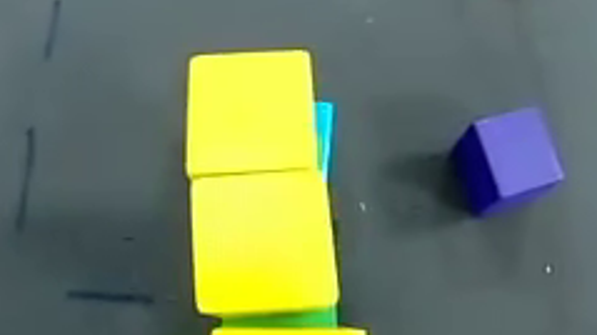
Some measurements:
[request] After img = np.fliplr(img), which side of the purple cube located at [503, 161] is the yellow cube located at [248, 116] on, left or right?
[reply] right
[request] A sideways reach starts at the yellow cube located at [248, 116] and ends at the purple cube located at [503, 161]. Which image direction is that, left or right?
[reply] right
